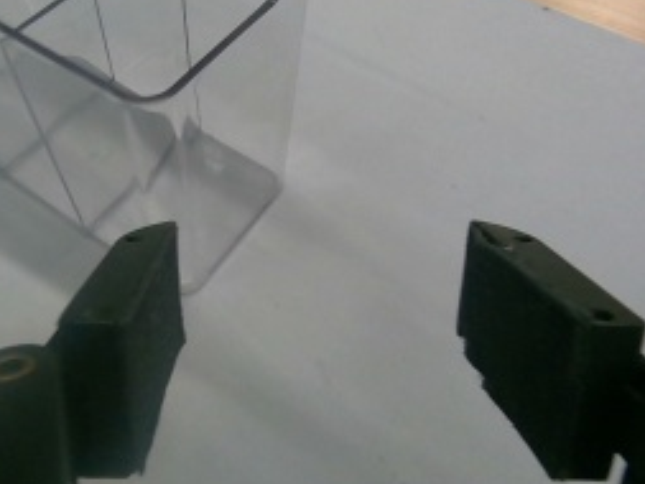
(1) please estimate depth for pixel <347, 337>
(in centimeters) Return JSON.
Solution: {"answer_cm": 17.5}
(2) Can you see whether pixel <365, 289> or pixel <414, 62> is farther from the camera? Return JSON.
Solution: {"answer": "pixel <414, 62>"}
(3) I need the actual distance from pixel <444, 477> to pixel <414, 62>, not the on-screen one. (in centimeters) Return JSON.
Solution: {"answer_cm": 16.7}
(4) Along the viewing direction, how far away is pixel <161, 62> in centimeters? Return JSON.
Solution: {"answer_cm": 22.4}
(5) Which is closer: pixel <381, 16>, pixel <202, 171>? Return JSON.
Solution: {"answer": "pixel <202, 171>"}
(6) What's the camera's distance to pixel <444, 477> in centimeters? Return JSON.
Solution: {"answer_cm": 15.7}
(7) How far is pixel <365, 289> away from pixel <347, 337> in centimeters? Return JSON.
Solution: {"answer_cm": 1.8}
